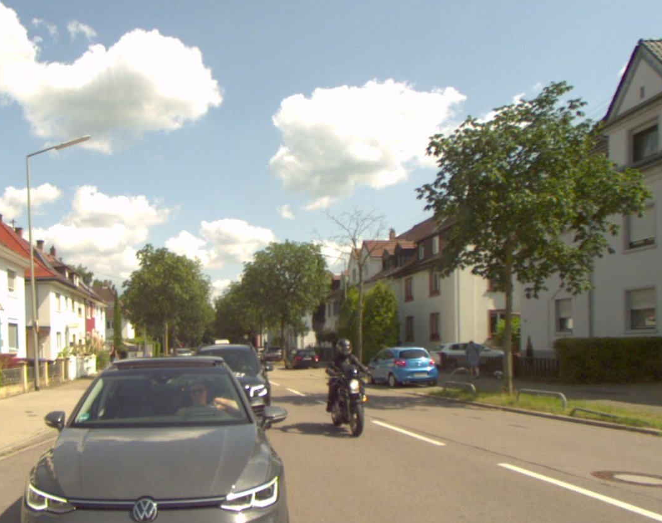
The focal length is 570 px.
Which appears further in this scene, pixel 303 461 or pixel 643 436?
pixel 643 436

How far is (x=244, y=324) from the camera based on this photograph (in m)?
71.3

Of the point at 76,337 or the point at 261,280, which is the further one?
the point at 261,280

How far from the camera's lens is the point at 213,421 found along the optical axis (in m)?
5.01

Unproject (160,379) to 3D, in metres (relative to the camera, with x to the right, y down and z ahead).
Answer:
(-1.64, 1.10, 5.16)

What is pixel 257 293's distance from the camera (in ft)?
162

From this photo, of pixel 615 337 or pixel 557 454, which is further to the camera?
pixel 615 337

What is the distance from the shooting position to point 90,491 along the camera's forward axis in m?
3.09

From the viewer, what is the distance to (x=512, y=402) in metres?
15.6

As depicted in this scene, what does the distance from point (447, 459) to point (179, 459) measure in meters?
5.61

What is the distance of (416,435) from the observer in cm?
1056

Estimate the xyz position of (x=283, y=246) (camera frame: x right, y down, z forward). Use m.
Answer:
(-4.50, -1.23, 49.29)

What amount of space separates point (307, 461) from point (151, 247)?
68.5ft

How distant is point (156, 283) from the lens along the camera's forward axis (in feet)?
85.6

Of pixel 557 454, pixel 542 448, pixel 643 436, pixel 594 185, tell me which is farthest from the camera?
pixel 594 185

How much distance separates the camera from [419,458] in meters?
8.50

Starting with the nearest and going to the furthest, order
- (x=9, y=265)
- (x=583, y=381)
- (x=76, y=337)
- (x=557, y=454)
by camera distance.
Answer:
(x=557, y=454) → (x=583, y=381) → (x=9, y=265) → (x=76, y=337)

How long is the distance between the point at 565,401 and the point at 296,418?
312 inches

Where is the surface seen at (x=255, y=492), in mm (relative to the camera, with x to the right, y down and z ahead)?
(-466, 1394, 3322)

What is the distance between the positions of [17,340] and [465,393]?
2286 centimetres

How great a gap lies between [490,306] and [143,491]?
37804mm

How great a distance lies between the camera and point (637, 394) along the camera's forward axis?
18.6 m

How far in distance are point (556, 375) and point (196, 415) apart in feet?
63.1
